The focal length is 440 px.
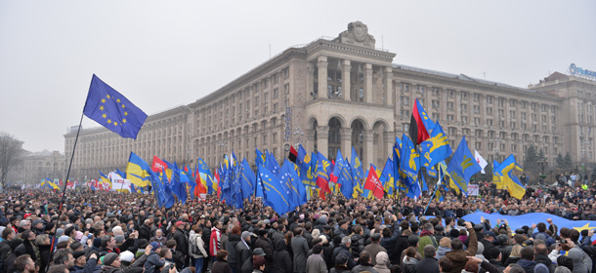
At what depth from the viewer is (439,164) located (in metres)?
16.1

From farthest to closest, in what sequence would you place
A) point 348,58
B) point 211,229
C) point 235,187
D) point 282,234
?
point 348,58 > point 235,187 > point 211,229 > point 282,234

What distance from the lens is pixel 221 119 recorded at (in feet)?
260

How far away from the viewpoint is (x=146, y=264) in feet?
25.7

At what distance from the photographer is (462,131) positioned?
76.0 m

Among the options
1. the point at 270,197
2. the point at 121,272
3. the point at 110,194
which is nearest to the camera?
the point at 121,272

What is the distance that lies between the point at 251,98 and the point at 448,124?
33106 mm

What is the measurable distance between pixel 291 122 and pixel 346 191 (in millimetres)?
31020

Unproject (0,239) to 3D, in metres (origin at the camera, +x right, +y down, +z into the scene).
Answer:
(-7.51, 2.60, 11.23)

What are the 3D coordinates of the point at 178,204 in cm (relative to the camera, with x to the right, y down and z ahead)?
(-699, 397, 2600)

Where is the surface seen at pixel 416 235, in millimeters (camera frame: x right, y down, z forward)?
(2416, 2018, 9055)

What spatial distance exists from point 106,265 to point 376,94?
174 feet

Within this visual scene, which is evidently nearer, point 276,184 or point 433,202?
point 276,184

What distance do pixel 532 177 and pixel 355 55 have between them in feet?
110

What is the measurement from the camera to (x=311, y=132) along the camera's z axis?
54438mm

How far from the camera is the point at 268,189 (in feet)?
47.9

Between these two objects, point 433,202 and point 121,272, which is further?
point 433,202

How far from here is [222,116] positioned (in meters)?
78.9

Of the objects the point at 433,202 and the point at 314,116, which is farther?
the point at 314,116

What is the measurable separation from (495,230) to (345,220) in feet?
11.6

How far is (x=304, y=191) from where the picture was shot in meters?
19.1

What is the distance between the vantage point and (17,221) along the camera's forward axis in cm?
1218

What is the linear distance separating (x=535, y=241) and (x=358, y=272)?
10.4 ft
